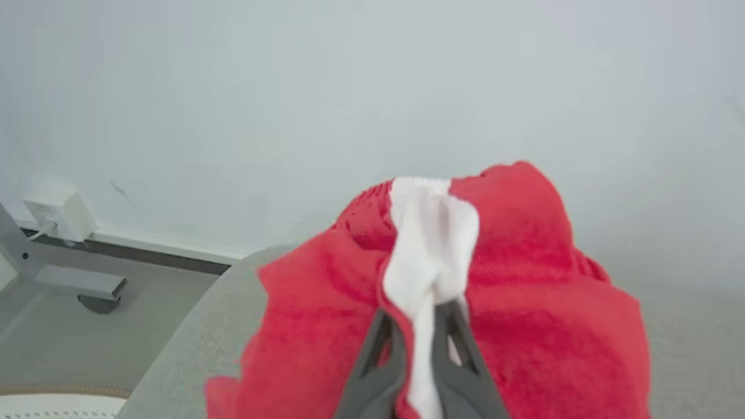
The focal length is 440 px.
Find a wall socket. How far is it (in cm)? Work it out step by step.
Location: (57, 206)
Edge pixels: (46, 191), (79, 241)
Apparent size = √((79 − 46)² + (241 − 191)²) = 60 px
True size ≈ 10.0 cm
Depth = focal length × true size / apparent size = 440 × 10.0 / 60 = 73.3 cm
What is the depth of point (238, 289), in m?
0.379
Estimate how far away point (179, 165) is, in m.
0.667
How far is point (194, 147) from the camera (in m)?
0.637
